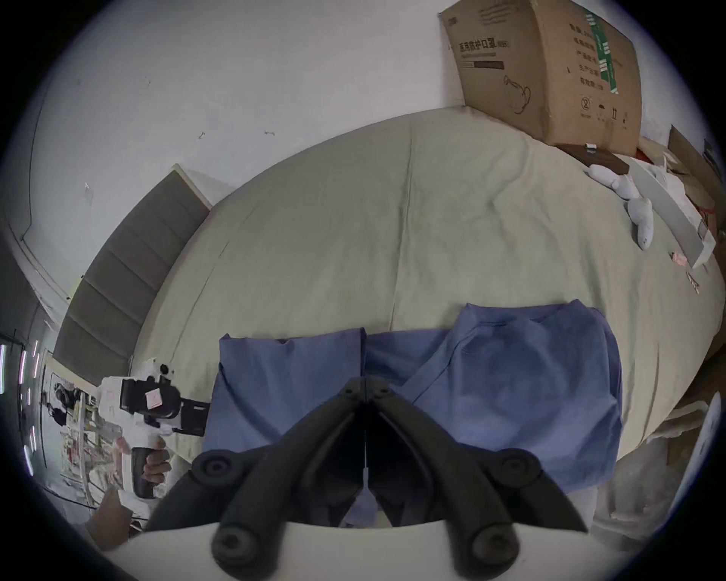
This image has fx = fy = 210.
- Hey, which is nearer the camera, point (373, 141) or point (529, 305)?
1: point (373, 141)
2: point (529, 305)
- 2
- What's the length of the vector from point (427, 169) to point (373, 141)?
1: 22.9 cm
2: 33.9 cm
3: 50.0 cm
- 2
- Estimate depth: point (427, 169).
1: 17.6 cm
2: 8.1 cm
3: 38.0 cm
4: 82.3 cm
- 3
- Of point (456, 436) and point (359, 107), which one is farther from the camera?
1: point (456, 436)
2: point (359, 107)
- 2
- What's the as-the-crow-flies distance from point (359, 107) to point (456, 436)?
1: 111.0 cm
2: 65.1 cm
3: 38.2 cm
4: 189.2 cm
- 1
